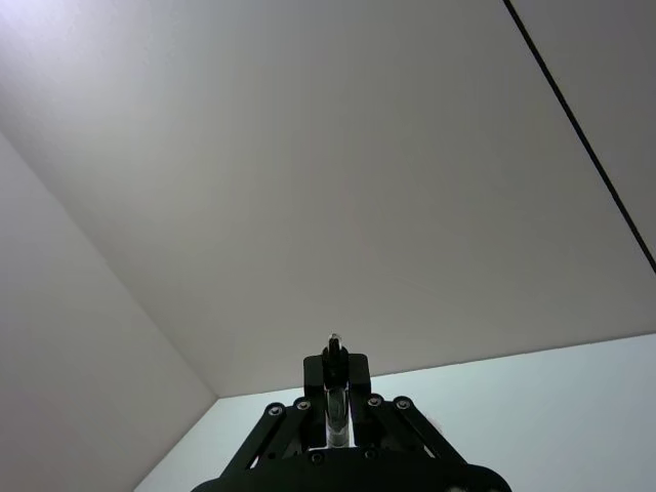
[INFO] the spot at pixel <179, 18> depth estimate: 20 inches
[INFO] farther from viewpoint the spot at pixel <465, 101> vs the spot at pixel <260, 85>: The spot at pixel <260, 85>
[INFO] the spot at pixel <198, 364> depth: 40 inches
